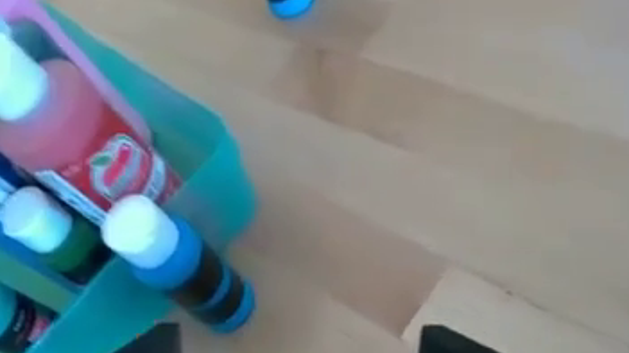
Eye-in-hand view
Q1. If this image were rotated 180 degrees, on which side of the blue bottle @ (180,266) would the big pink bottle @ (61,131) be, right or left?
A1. Right.

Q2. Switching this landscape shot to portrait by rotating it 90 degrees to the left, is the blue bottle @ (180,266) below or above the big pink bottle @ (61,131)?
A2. Above.

